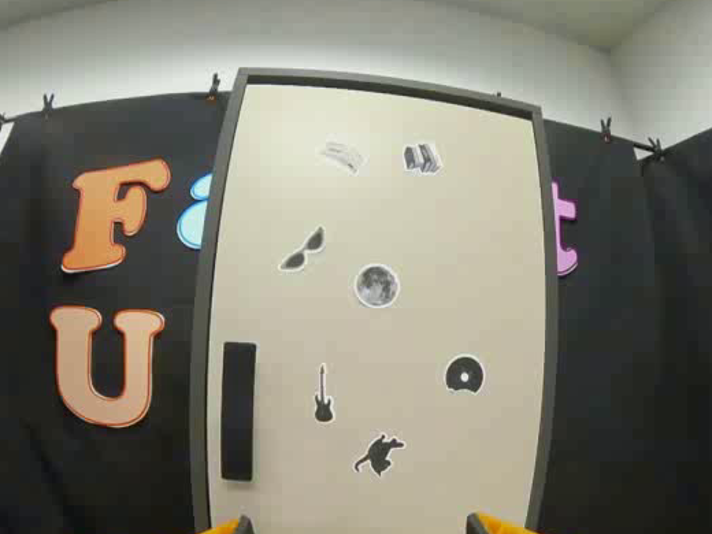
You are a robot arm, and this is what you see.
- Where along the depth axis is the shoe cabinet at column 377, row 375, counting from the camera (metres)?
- 0.403 metres
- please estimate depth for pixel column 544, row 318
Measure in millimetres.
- 443 millimetres
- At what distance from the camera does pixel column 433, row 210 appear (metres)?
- 0.452 metres
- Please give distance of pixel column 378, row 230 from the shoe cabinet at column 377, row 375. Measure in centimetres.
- 16.0 centimetres
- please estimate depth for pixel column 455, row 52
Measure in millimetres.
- 1217 millimetres
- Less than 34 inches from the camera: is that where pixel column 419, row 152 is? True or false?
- true
